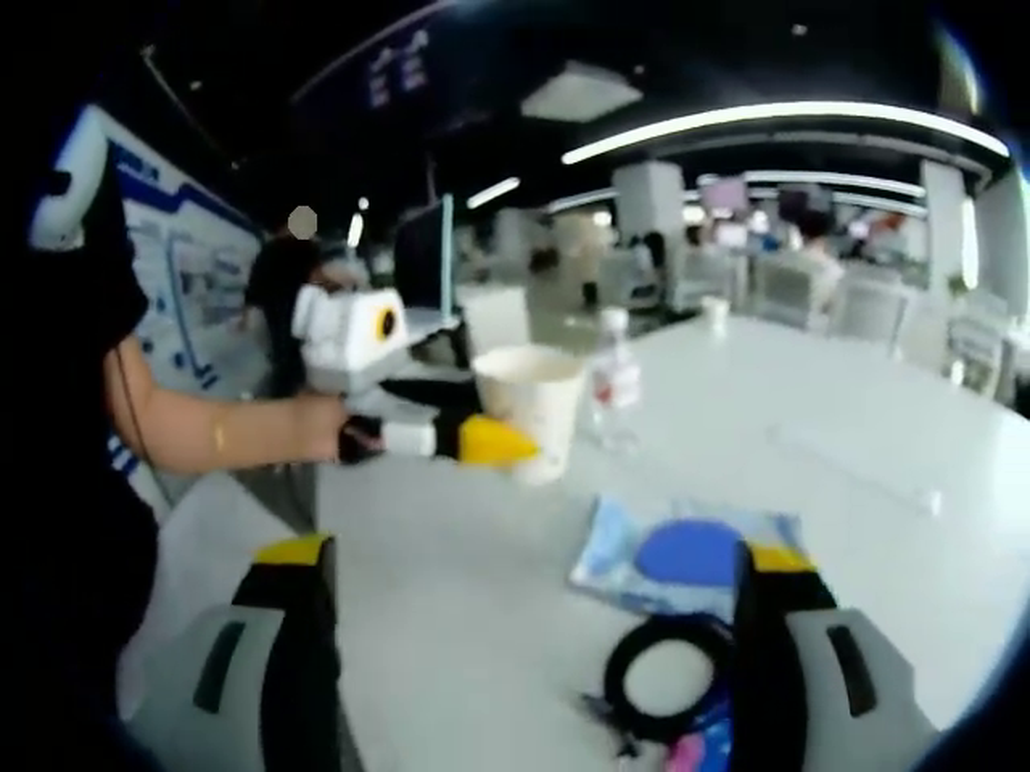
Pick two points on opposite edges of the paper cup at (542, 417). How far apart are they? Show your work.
Physical size ≈ 9.5 cm
Edge pixels: (523, 346), (558, 477)
Size in pixels = √((558 − 523)² + (477 − 346)²) = 136 px
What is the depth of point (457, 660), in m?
0.205
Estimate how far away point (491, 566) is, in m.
0.296
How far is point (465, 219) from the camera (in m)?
5.066
